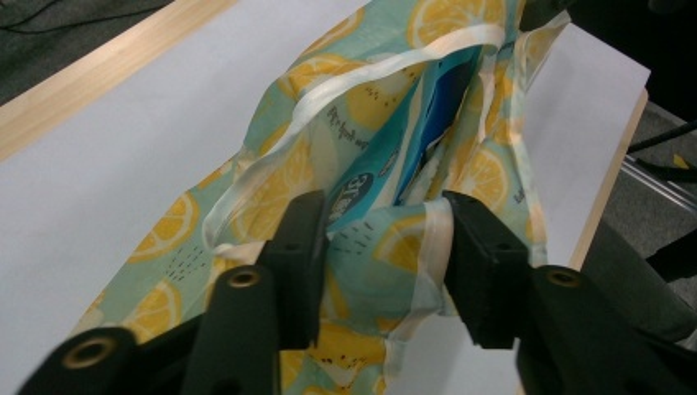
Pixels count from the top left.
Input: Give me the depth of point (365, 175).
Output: It's 14.1 centimeters away.
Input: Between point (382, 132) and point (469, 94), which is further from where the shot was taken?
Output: Point (469, 94) is the farther one.
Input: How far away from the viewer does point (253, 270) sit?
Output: Roughly 7.1 centimeters.
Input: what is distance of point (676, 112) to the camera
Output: Maybe 128.8 centimeters.
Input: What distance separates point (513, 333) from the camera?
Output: That's 7.8 centimeters.
